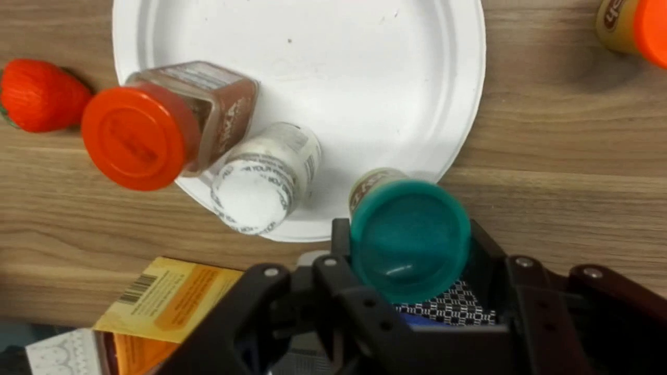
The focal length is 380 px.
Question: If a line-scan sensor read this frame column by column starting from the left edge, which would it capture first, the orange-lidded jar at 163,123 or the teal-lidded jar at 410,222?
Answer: the orange-lidded jar

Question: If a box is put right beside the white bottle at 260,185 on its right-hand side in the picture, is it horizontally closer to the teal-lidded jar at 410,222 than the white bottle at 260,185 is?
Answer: yes

